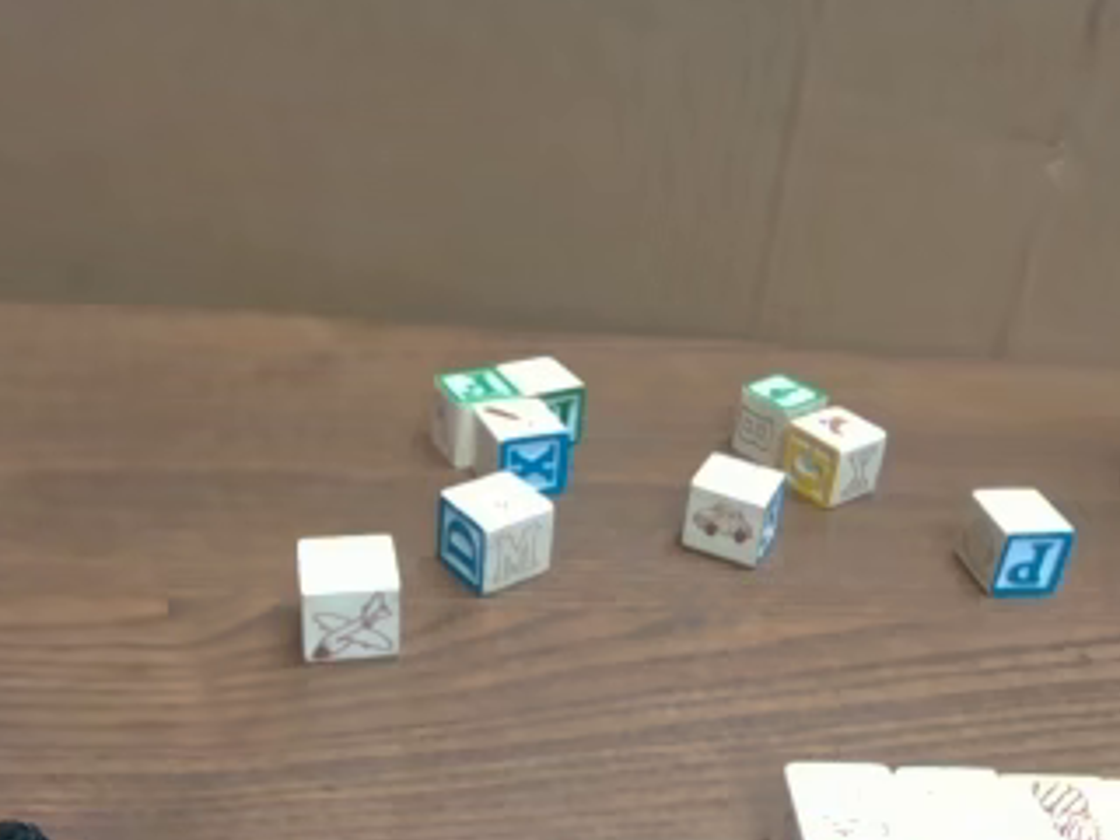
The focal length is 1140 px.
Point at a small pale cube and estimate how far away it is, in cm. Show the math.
Pixel: (736, 498)
Opposite edges: (721, 554), (748, 464)
Span in pixels = √((748 − 721)² + (554 − 464)²) = 94 px
Real span ≈ 3.7 cm
Distance from the camera = focal length × real span / span in pixels = 1140 × 3.7 / 94 = 44.9 cm
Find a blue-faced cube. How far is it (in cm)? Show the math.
Pixel: (1016, 537)
Opposite edges: (957, 544), (1072, 544)
Span in pixels = 1072 − 957 = 115 px
Real span ≈ 4.4 cm
Distance from the camera = focal length × real span / span in pixels = 1140 × 4.4 / 115 = 43.6 cm
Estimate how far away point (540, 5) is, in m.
0.546
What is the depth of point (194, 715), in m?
0.345
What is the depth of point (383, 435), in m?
0.506
